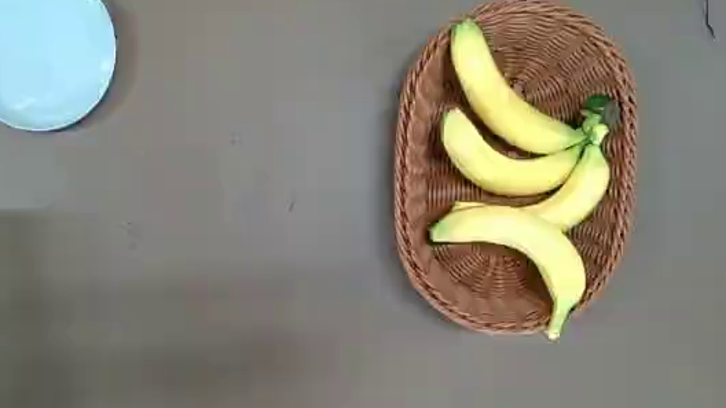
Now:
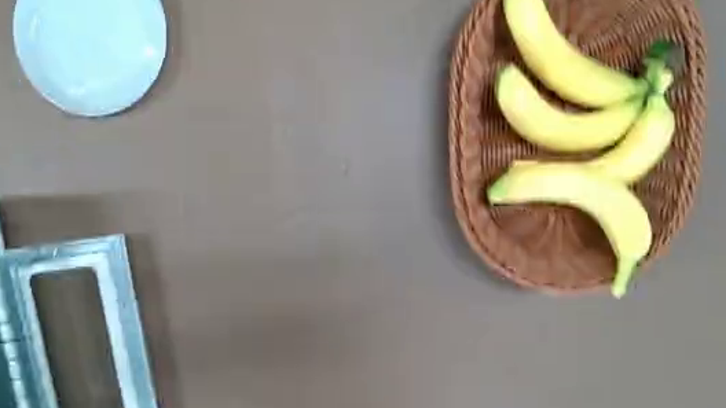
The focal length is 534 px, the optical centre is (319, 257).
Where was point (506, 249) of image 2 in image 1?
[447, 288]
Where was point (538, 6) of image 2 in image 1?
[484, 53]
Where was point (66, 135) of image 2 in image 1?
[4, 149]
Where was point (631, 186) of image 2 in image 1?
[568, 231]
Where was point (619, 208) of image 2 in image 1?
[556, 252]
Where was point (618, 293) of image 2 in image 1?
[552, 336]
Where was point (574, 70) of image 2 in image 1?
[517, 117]
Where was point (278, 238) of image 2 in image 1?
[220, 266]
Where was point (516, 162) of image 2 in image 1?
[458, 203]
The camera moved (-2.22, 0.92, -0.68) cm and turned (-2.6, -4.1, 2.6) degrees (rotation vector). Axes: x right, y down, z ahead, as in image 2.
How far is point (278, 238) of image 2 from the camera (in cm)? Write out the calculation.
In image 1: (220, 266)
Lens distortion: small
Without the rotation = (220, 266) rotated by (2.6, 4.1, -2.6) degrees = (259, 245)
Shift in x = 259 - 278 = -19 px
Pixels from centre = 259 - 319 = -60 px
Depth = (focal length * move right - pixels from centre * move ahead) / shift = (534 * (-2.22) - (-60) * (-0.68)) / (-19) = (-1185.48 - 40.8) / (-19) = -1226.28 / (-19) = 64.5 cm
